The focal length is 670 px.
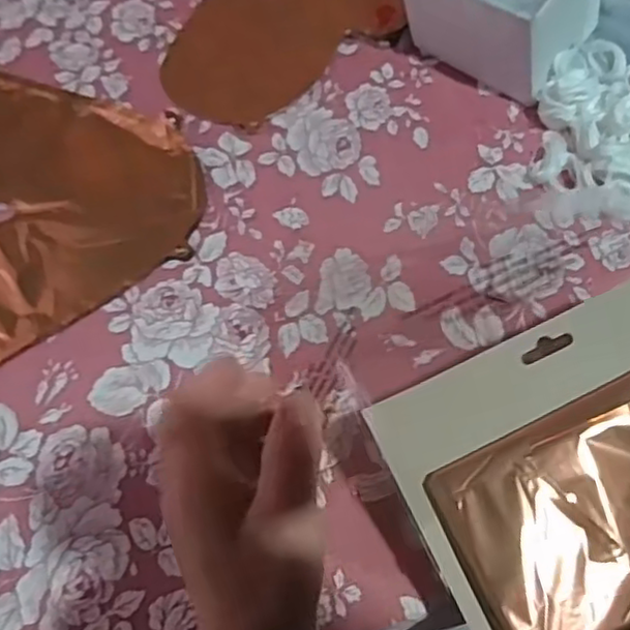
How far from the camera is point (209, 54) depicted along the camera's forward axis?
612mm

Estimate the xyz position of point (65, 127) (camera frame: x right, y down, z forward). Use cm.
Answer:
(-16.8, -12.6, 59.4)

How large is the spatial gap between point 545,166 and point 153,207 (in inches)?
10.86

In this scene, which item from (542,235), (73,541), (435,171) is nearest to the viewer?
(73,541)

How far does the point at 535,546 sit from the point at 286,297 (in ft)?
0.825

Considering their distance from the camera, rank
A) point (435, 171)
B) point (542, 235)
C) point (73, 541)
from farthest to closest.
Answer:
point (435, 171), point (542, 235), point (73, 541)

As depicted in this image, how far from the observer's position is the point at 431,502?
1.036 feet

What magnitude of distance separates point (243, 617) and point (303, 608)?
0.024m

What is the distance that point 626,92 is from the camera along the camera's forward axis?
481 mm

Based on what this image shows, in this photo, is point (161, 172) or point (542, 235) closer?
point (542, 235)

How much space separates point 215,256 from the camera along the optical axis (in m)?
0.508

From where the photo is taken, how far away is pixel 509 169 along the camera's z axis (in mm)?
498

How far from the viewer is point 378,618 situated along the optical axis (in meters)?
0.352

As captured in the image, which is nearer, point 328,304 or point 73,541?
point 73,541

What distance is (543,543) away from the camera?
0.291m

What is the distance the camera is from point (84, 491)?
0.437 metres

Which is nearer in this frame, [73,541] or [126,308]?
[73,541]

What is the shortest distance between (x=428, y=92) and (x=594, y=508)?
14.41 inches

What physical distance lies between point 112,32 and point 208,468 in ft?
1.524

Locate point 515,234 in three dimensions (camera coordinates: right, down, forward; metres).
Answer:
(0.141, -0.055, 0.468)

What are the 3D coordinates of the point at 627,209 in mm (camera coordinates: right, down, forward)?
(218, -74, 455)

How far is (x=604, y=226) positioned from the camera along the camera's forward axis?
17.94 inches

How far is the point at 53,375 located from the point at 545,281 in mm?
324
